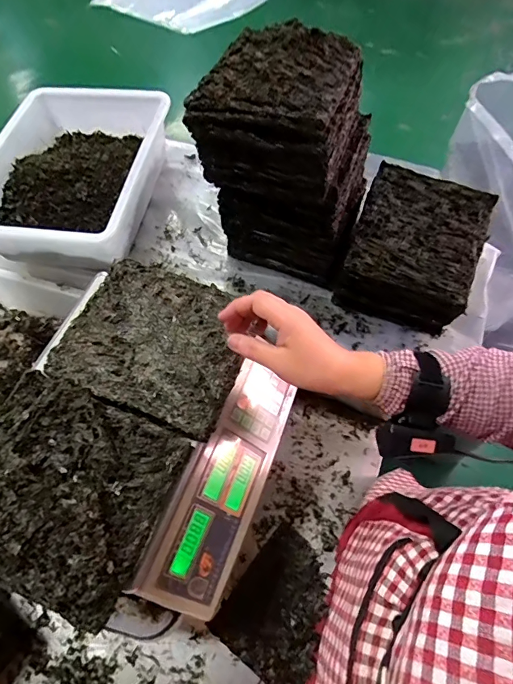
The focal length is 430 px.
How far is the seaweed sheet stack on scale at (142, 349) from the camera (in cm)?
50.4
